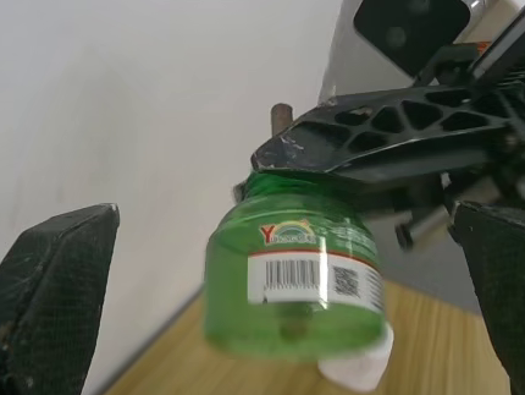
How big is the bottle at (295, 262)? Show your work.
Actual span ~ 3.8 cm
Edge pixels: (295, 180), (295, 360)
Span in pixels = 360 - 180 = 180 px
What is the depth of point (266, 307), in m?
0.09
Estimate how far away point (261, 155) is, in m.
0.11
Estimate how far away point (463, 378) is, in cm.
44.4
